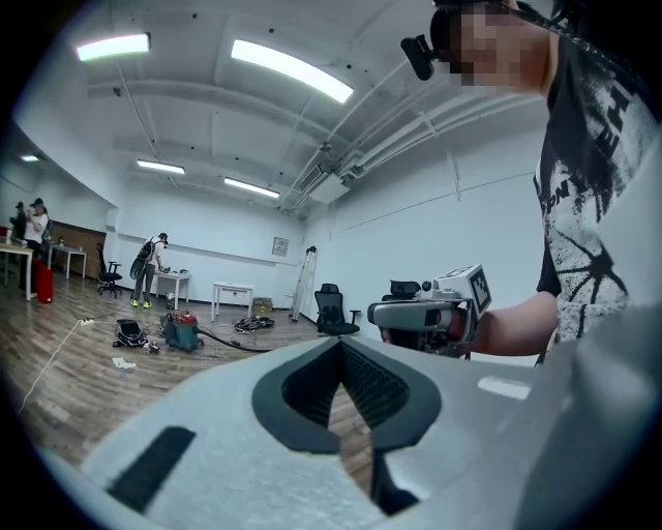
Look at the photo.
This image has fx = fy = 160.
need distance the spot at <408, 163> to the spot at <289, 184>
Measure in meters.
approximately 2.75m
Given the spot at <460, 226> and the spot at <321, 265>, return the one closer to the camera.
the spot at <460, 226>
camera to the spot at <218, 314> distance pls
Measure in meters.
approximately 2.99m
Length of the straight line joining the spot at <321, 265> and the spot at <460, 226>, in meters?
approximately 2.92m
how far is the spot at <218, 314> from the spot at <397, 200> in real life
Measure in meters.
approximately 4.24m
